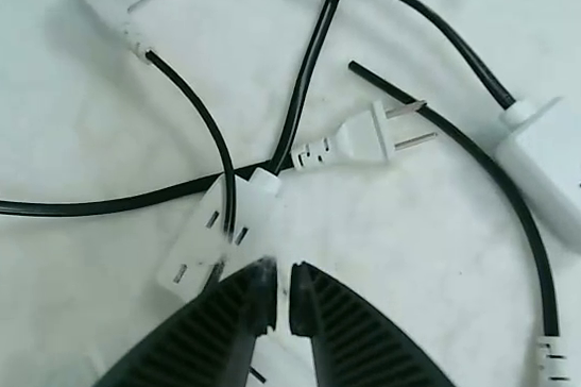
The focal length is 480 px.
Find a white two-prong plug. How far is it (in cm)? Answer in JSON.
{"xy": [361, 141], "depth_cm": 17.2}
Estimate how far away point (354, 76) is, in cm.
18.8
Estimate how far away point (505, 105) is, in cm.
16.6
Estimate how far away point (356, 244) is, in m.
0.177
